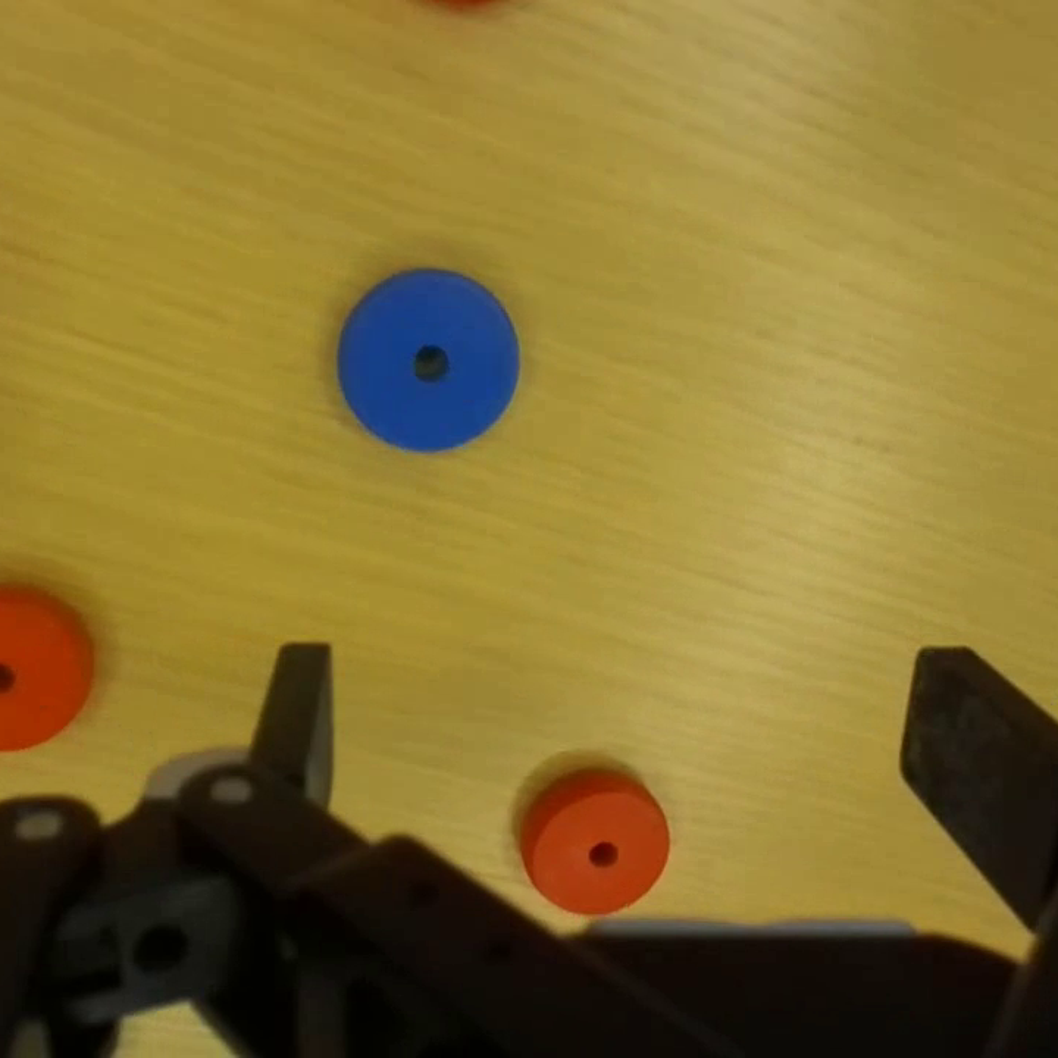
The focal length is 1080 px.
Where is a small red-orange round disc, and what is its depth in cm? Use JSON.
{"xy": [595, 832], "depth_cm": 26.4}
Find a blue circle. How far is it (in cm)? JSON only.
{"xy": [425, 343], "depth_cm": 22.3}
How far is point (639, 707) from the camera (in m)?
0.27
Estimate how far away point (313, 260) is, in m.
0.22
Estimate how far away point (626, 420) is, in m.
0.24
